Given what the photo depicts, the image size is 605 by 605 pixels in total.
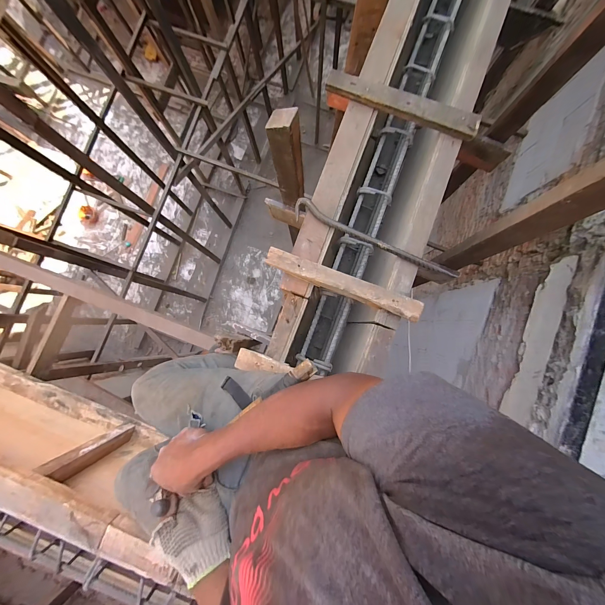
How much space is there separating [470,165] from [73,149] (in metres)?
2.087

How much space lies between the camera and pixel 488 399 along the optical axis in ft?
4.781

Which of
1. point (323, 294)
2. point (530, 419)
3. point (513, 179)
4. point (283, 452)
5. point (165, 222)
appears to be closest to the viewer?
point (283, 452)

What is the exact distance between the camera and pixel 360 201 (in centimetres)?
66.9

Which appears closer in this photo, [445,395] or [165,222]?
[445,395]

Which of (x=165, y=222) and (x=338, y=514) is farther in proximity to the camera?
(x=165, y=222)

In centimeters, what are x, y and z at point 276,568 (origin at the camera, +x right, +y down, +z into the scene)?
(-2.0, 20.7, 21.3)

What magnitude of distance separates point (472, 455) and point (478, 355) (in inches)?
72.79

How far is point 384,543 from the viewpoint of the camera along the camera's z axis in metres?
0.153

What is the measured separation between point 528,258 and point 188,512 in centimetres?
195.4

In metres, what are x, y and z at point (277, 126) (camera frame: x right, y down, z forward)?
(-0.058, -0.406, 0.634)

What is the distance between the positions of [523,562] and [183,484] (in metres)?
0.406

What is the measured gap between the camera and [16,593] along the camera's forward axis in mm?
1269

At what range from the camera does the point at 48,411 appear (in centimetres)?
97.2

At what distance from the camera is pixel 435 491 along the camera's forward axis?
0.155 metres

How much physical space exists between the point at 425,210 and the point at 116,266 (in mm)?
2577

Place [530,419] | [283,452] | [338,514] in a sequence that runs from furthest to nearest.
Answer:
[530,419] → [283,452] → [338,514]

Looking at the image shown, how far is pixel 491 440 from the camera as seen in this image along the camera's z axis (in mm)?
163

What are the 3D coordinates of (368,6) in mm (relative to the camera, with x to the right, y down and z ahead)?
(206, -923, 856)

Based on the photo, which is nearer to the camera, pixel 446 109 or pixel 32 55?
pixel 446 109

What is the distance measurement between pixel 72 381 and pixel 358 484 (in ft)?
8.308

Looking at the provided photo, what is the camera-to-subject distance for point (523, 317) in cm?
142.3

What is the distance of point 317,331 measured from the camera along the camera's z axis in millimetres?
990
